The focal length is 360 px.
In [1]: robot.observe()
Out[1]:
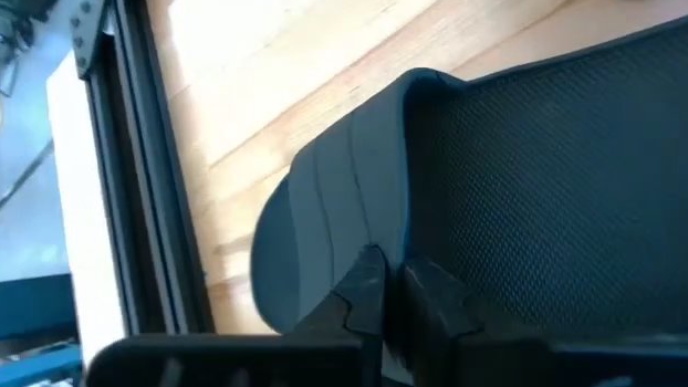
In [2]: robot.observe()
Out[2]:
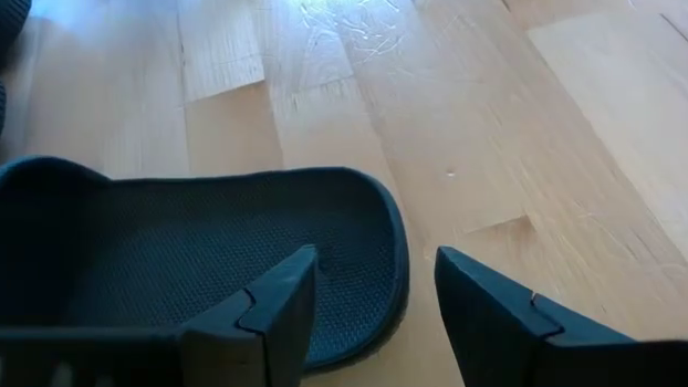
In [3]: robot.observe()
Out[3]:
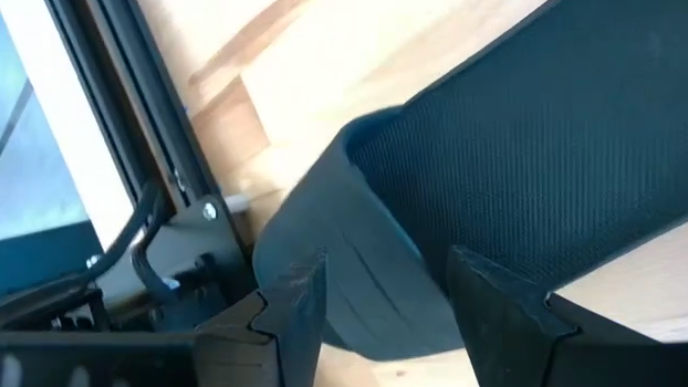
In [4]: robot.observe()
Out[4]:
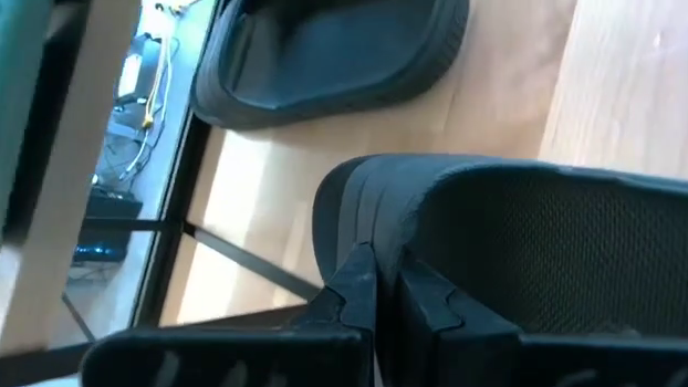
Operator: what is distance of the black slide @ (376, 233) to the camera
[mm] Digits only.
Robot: 107
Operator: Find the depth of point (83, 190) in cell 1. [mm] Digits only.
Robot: 281
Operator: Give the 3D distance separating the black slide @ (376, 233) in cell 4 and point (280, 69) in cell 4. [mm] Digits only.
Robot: 181
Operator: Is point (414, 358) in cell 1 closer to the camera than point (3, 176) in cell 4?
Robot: yes
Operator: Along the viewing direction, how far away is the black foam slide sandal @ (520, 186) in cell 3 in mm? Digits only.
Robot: 112
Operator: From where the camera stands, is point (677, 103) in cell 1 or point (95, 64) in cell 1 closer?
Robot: point (677, 103) in cell 1
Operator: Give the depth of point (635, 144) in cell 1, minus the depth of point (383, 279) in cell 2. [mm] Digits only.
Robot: -28
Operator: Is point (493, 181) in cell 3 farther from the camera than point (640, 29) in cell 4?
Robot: no
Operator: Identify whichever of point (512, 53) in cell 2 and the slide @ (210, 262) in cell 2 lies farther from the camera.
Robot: point (512, 53) in cell 2
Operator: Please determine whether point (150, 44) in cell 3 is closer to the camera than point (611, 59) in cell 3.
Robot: no
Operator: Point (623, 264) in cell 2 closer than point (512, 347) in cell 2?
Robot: no
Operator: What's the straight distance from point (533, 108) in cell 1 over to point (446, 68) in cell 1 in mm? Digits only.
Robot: 61
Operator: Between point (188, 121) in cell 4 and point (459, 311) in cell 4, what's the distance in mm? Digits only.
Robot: 328
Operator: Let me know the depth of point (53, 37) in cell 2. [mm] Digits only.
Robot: 232
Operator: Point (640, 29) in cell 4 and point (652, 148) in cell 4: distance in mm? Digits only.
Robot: 48
